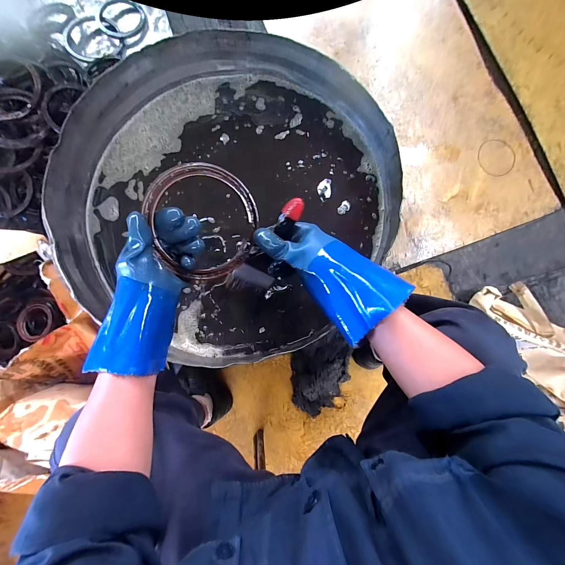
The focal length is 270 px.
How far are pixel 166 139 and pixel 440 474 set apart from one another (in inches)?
24.55

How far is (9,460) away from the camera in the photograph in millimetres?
531

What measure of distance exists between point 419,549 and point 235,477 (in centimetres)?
28.2

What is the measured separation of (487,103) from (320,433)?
3.543 feet

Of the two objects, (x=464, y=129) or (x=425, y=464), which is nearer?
(x=425, y=464)

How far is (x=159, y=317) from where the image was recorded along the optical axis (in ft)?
1.062

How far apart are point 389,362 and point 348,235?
25.5 cm

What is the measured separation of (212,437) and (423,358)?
31.8 centimetres

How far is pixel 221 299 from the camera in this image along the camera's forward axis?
47.5cm

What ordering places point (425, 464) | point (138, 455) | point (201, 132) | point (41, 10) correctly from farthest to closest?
point (41, 10) → point (201, 132) → point (138, 455) → point (425, 464)

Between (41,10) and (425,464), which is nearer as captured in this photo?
(425,464)

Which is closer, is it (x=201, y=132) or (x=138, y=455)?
(x=138, y=455)

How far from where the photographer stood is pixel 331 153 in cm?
51.1

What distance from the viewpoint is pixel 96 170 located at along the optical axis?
1.597ft

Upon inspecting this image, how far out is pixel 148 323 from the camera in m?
0.314

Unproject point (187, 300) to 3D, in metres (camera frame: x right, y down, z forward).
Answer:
(-0.168, 0.032, 0.472)

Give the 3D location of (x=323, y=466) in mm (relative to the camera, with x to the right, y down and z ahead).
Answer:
(63, 282, 411)

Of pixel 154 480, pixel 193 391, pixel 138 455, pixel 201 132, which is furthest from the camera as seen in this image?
pixel 193 391

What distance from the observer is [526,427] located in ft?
0.739

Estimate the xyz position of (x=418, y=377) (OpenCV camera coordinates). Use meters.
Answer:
(0.146, 0.102, 0.287)

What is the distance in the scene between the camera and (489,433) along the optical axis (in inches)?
9.32

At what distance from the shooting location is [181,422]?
0.372 meters

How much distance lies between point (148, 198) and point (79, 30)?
0.917 metres
